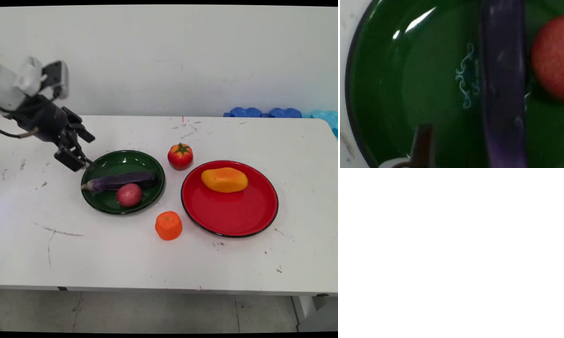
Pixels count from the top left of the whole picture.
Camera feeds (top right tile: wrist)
Please identify which of the eggplant @ (503,84) and the green plate @ (407,69) is nearest the camera. Answer in JSON.
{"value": "eggplant"}

Tell me the distance from the viewpoint to the spot at (382,145). Measure in centimeters. Answer in JSON.
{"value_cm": 32.7}

Let me know the depth of the spot at (368,6). Measure in centimeters. Answer in JSON.
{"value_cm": 34.1}

Report the depth value at the spot at (358,49). Measure in centimeters. Answer in JSON.
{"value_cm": 33.1}

Along the viewing direction, how far away is the spot at (363,81)? Measure in centimeters. Answer in JSON.
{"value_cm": 33.4}

Camera distance of the spot at (498,44)? Measure in centimeters. Answer in JSON.
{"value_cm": 30.7}

How much distance separates the camera from the spot at (519,29)? Measure in centimeters. Answer in JSON.
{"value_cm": 31.0}

Depth reading at the spot at (489,95)? Measure in centimeters. Answer in JSON.
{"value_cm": 30.2}

